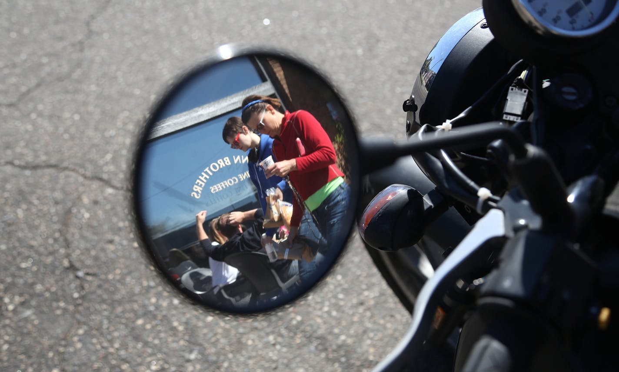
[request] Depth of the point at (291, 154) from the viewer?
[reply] 55.5 centimeters
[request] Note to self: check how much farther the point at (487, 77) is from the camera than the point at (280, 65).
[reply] 15.7 centimeters
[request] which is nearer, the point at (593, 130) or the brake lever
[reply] the brake lever
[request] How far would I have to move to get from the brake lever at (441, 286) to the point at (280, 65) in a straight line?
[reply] 17.9 centimeters
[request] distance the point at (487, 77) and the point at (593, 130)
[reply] 13.6 centimeters
